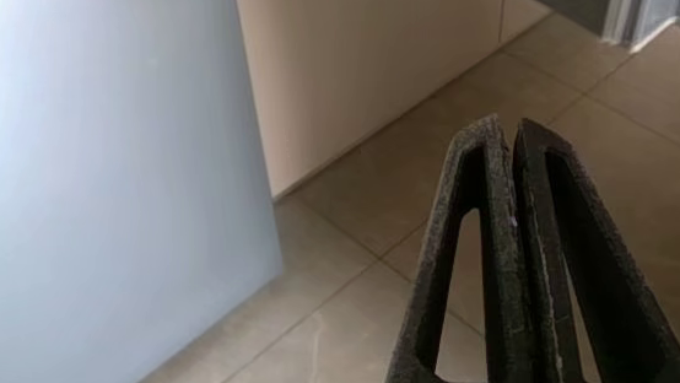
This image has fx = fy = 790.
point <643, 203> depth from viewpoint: 136 cm
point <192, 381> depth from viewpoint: 120 cm
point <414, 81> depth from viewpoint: 141 cm
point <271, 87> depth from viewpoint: 118 cm
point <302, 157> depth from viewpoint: 132 cm
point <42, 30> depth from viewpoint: 80 cm
